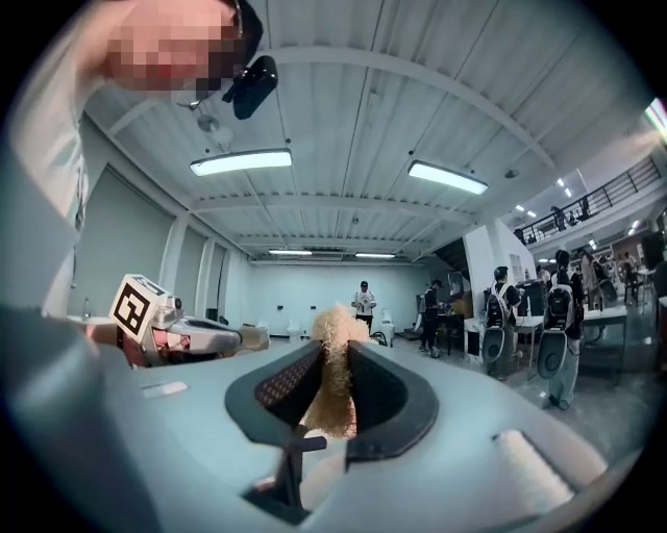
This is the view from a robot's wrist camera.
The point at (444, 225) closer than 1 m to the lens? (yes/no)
No
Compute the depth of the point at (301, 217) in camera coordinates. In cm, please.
298.4
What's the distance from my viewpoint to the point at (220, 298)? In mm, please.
3500
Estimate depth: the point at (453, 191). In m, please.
2.016
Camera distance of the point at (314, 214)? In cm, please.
291.0
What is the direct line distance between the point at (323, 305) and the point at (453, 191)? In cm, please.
420.0
